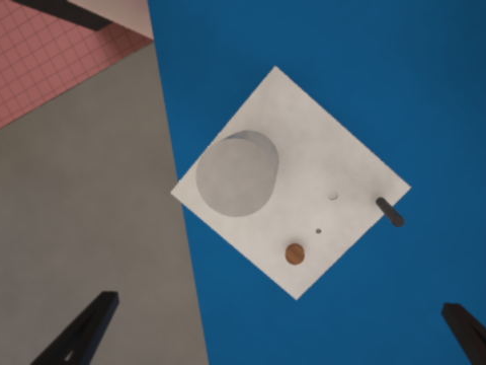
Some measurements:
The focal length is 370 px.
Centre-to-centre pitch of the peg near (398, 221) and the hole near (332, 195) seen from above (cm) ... 4 centimetres
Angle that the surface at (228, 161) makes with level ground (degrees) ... 0°
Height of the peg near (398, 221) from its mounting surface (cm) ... 5 centimetres
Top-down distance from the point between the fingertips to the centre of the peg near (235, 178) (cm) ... 4 centimetres
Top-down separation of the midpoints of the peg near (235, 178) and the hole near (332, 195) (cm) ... 7 centimetres
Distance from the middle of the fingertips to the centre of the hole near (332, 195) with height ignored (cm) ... 4 centimetres
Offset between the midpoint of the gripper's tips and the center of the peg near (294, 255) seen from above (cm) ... 6 centimetres
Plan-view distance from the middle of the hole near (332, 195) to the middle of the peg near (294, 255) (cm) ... 6 centimetres
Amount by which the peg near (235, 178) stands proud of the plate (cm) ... 7 centimetres
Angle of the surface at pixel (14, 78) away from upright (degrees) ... 90°
